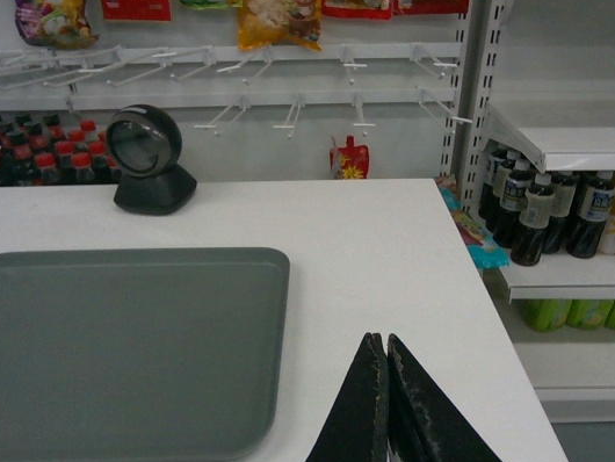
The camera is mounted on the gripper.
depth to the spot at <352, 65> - 1.024 m
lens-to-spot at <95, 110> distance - 1.108 m
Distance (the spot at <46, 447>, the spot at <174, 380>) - 0.097 m
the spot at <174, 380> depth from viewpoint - 0.387 m
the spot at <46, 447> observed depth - 0.343 m
